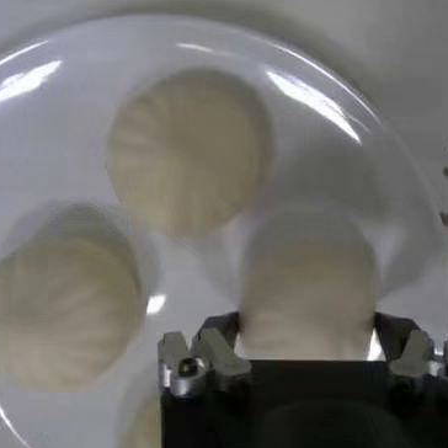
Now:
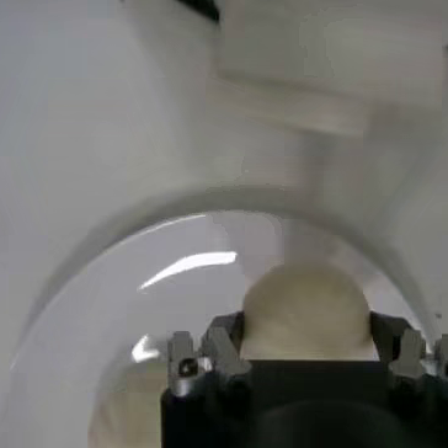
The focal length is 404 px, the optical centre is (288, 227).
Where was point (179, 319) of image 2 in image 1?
[97, 191]
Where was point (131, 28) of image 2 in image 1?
out of view
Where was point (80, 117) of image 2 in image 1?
out of view
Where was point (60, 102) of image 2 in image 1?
out of view
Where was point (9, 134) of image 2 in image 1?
out of view
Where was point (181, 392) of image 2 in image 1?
on the gripper
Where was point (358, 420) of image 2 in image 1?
on the gripper
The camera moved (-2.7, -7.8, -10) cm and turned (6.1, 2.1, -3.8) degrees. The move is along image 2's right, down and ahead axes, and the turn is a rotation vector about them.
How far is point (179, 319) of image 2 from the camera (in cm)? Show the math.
In image 1: (97, 191)
Lens distortion: small
With the camera's turn undone = (97, 191) rotated by (-6.1, -2.1, 3.8) degrees = (81, 221)
Shift in x = 81 − 179 = -98 px
Pixels from centre = 81 − 288 = -207 px
Depth = (focal length × move right − pixels from centre × move ahead) / shift = (404 × (-2.7) − (-207) × (-10)) / (-98) = (-1090.8 − 2070) / (-98) = -3160.8 / (-98) = 32.3 cm
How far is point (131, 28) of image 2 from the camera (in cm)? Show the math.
In image 1: out of view, so can't triangulate
Estimated depth ≈ 33.8 cm
